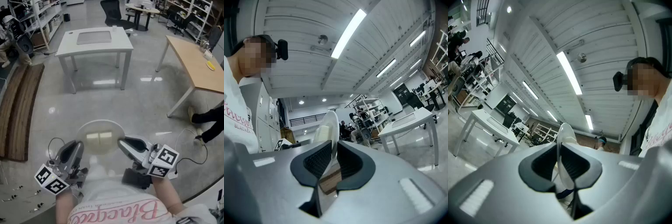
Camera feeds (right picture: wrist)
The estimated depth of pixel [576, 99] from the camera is 1.81 metres.
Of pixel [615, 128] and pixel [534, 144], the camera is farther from pixel [534, 144].
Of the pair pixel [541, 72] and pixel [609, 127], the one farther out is pixel [609, 127].
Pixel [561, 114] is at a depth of 3.55 metres.
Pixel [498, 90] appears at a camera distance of 3.67 metres.
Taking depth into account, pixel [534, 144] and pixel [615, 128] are 3.87 metres apart.
